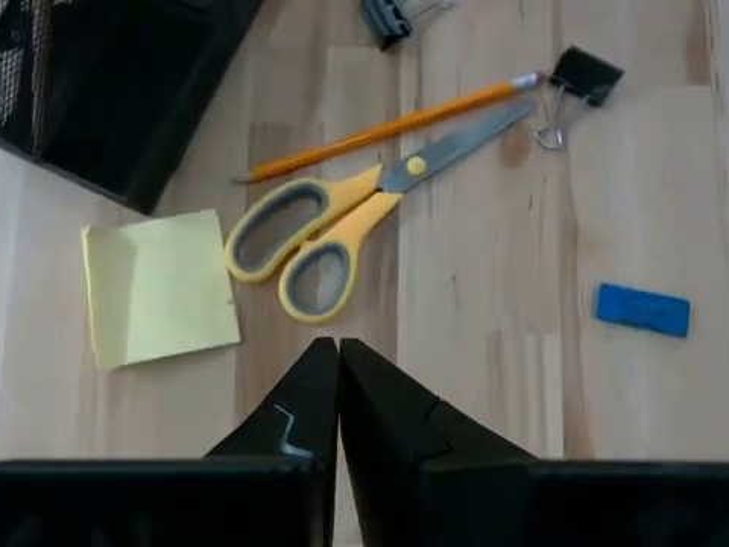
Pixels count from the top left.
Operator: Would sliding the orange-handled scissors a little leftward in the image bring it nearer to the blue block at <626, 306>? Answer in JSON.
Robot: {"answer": "no"}
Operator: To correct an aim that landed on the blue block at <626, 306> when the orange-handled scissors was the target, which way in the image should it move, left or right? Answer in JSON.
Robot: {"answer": "left"}
